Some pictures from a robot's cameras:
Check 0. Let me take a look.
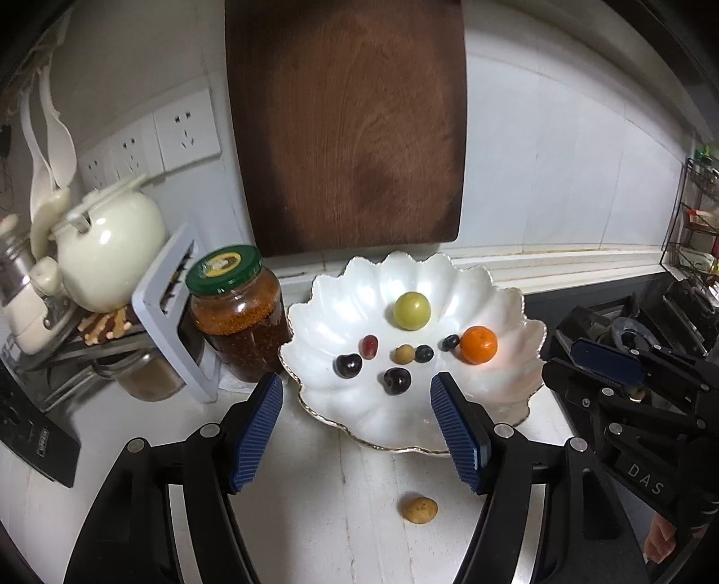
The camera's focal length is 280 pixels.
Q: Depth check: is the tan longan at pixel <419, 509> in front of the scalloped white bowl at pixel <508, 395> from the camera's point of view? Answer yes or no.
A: Yes
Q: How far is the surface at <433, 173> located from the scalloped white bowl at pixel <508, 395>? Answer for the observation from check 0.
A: The surface at <433, 173> and the scalloped white bowl at pixel <508, 395> are 0.262 m apart.
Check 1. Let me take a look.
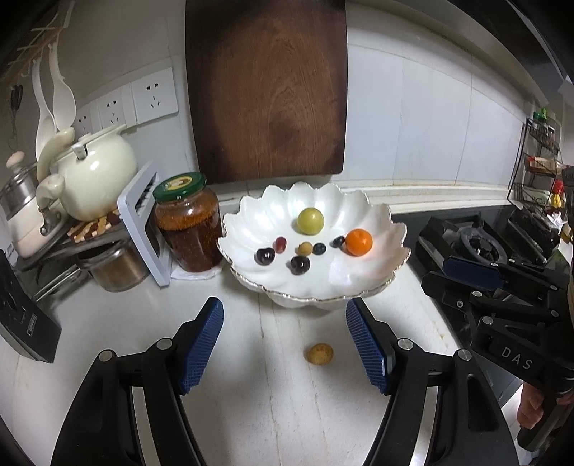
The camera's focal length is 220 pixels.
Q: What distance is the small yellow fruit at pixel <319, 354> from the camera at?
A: The z-distance from the camera to the small yellow fruit at pixel <319, 354> is 0.216 m.
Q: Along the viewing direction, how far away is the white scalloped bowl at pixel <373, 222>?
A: The white scalloped bowl at pixel <373, 222> has a depth from the camera of 0.372 m.
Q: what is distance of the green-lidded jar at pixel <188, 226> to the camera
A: Seen from the camera, the green-lidded jar at pixel <188, 226> lies at a depth of 0.279 m.
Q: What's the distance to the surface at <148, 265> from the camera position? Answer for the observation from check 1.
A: The estimated depth of the surface at <148, 265> from the camera is 0.268 m.
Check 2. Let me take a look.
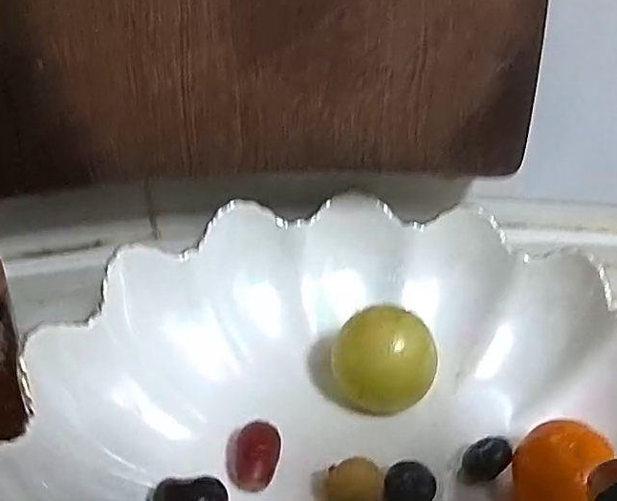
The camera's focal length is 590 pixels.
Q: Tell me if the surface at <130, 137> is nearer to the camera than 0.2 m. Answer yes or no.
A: No
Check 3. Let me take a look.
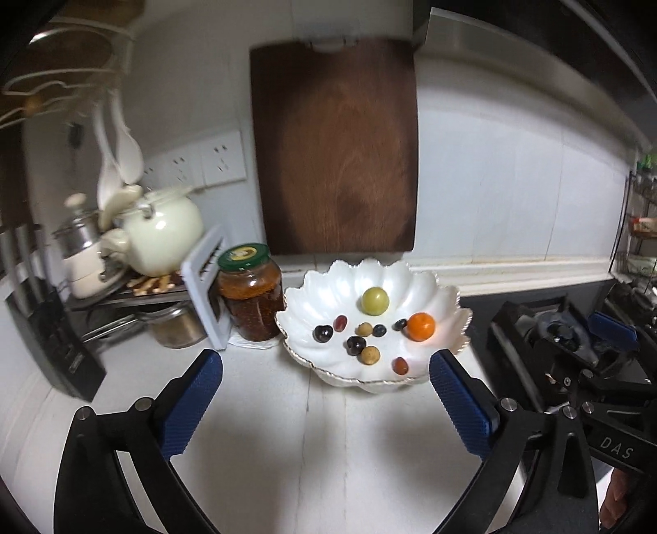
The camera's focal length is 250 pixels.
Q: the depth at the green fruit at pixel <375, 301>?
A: The z-distance from the camera to the green fruit at pixel <375, 301> is 0.415 m.
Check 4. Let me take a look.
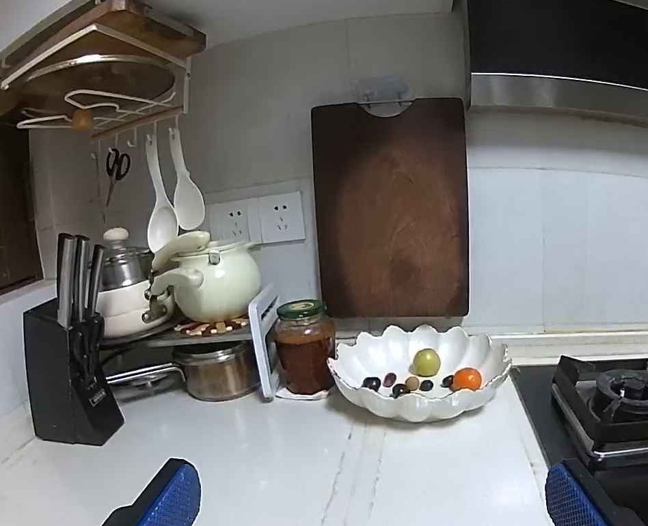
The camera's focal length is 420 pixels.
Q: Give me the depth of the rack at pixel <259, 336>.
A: The depth of the rack at pixel <259, 336> is 0.635 m.
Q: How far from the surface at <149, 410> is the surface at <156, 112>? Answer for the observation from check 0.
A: From the surface at <156, 112> to the surface at <149, 410> it is 0.390 m.
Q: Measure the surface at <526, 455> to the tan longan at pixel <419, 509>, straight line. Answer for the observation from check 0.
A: The estimated distance from the tan longan at pixel <419, 509> to the surface at <526, 455> is 0.167 m.
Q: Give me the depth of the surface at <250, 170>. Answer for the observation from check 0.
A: The depth at the surface at <250, 170> is 0.272 m.
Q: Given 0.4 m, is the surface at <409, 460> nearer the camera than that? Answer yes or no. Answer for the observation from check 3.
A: Yes
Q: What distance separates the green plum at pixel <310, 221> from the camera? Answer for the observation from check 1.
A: The estimated depth of the green plum at pixel <310, 221> from the camera is 0.379 m.
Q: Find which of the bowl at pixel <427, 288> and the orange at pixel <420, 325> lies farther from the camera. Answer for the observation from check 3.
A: When the bowl at pixel <427, 288> and the orange at pixel <420, 325> are compared by camera distance, the farther is the bowl.
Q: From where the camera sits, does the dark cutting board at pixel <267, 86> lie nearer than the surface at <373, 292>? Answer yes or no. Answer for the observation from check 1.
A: No
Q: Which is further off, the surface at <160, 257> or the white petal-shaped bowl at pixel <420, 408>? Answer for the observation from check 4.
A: Checking the surface at <160, 257> against the white petal-shaped bowl at pixel <420, 408>, the farther from the camera turns out to be the surface at <160, 257>.
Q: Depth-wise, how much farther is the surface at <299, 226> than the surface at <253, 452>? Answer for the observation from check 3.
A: The front-to-back separation from the surface at <253, 452> back to the surface at <299, 226> is 0.193 m.
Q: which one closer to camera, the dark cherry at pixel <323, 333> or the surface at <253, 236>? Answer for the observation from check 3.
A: Of the dark cherry at pixel <323, 333> and the surface at <253, 236>, the lower depth value goes to the dark cherry at pixel <323, 333>.
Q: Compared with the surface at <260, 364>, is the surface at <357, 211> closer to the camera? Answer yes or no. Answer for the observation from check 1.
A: No
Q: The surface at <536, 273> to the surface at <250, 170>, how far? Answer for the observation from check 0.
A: From the surface at <536, 273> to the surface at <250, 170> it is 0.492 m.
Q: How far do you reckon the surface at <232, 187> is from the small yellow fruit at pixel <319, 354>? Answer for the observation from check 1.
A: The straight-line distance between the surface at <232, 187> and the small yellow fruit at pixel <319, 354> is 0.345 m.
